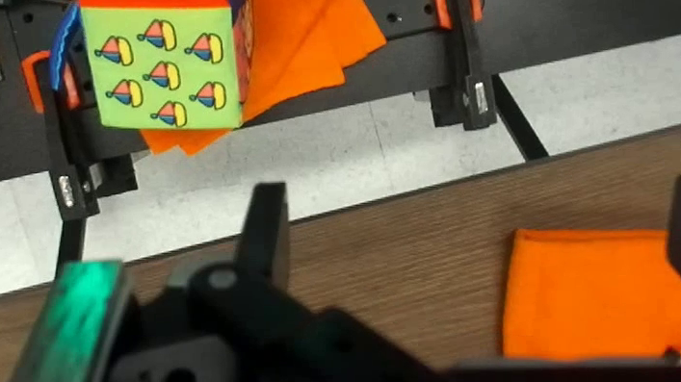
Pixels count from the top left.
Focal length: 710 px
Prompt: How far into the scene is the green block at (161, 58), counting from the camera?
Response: Approximately 358 mm.

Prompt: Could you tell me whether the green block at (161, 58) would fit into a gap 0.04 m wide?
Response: Nope

